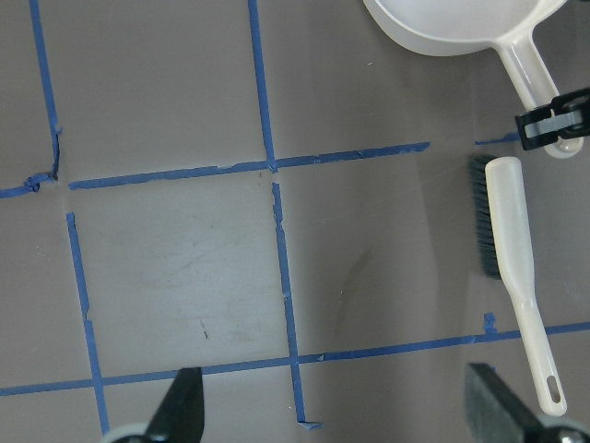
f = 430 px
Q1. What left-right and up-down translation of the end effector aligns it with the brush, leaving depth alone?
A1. 19.1 centimeters to the right, 7.2 centimeters up

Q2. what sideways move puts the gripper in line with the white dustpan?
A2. 13.1 centimeters to the right

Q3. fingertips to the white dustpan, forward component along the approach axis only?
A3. 35.0 centimeters

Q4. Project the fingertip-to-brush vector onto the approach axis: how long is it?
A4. 29.5 centimeters

